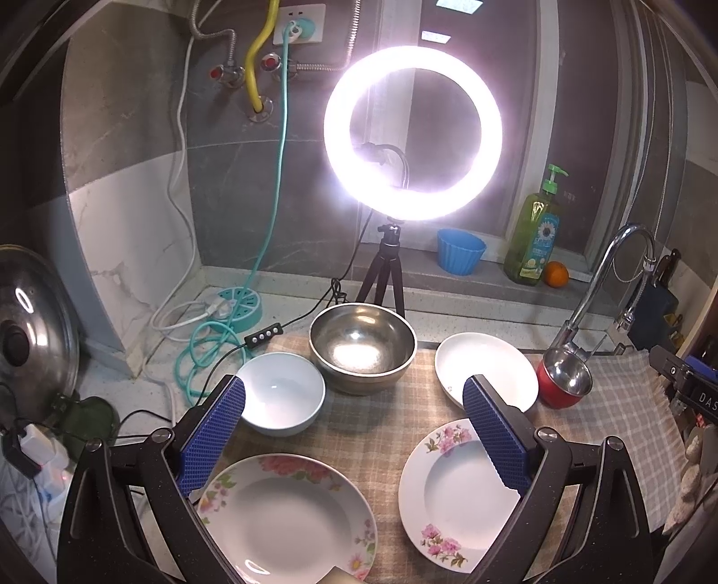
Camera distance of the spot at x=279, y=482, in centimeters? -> 23.9 centimeters
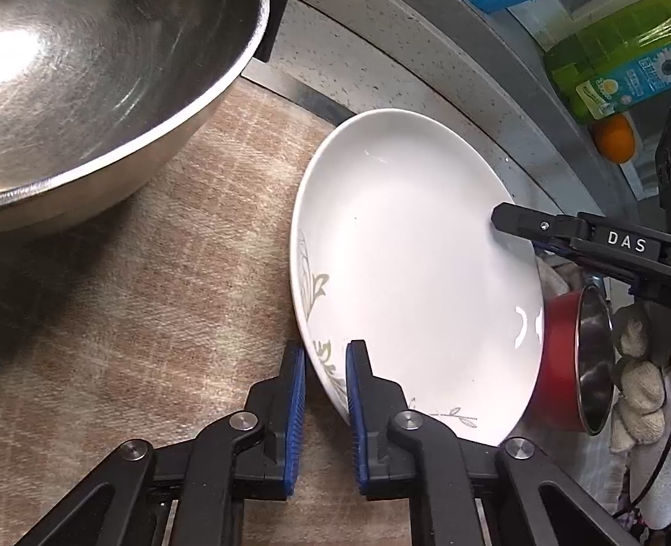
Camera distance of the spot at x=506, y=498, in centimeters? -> 5.9 centimeters
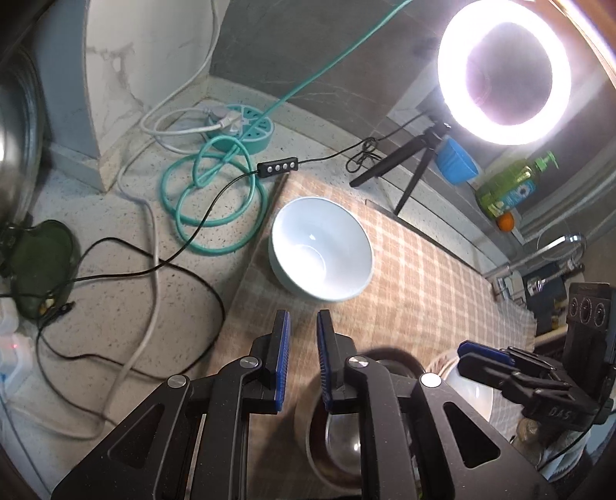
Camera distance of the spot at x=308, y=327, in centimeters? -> 24.5 centimeters
